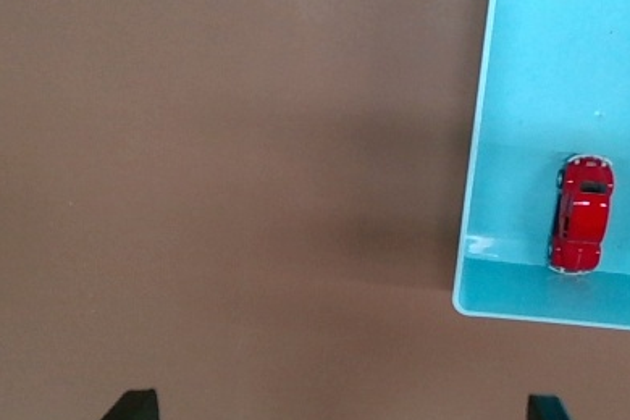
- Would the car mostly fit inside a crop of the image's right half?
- yes
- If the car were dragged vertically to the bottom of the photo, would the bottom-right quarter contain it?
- yes
